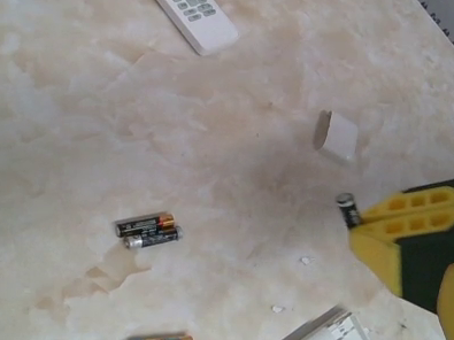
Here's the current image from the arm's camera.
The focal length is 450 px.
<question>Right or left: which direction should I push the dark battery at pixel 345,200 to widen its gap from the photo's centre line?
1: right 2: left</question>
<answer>1: right</answer>
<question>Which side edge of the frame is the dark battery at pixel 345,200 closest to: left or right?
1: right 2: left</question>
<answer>1: right</answer>
